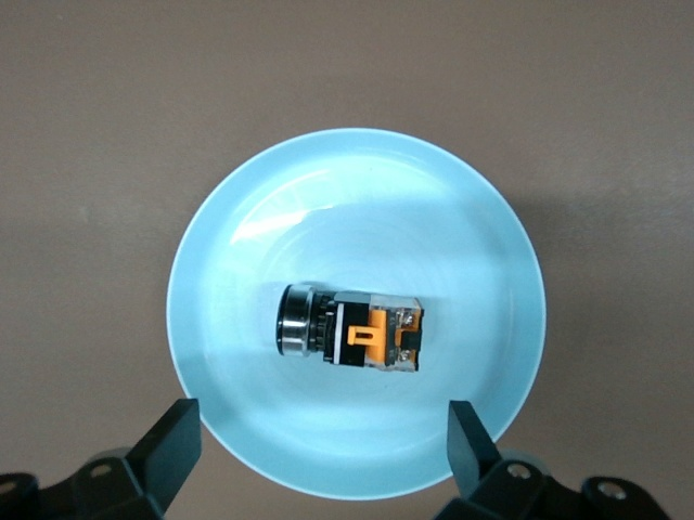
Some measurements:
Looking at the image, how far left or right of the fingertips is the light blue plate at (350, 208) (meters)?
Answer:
Right 0.010 meters.
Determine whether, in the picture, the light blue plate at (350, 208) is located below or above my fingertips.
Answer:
Above.
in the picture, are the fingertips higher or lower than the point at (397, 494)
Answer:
Higher.
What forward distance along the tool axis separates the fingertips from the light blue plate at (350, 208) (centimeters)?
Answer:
Around 5.7 centimeters.
